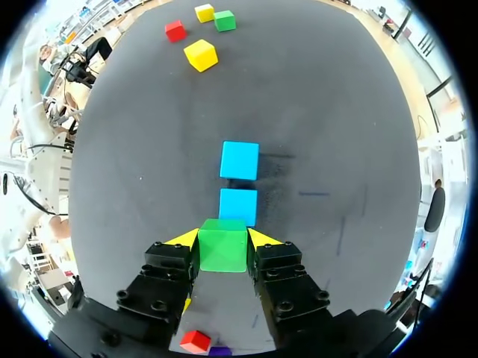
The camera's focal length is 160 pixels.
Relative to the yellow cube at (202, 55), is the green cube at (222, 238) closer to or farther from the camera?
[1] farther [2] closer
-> 2
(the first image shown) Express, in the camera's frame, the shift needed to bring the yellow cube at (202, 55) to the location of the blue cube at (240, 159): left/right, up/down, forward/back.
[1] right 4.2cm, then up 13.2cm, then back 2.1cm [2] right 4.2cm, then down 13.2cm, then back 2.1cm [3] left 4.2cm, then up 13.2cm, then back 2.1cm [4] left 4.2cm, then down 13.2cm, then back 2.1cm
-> 2
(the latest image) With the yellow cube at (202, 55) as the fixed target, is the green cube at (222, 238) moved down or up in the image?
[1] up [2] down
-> 1
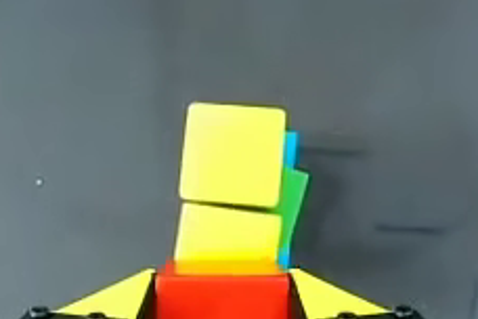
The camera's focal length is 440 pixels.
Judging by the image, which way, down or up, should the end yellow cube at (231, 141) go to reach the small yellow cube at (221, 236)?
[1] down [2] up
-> 1
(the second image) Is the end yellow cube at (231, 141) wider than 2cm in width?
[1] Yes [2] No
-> 1
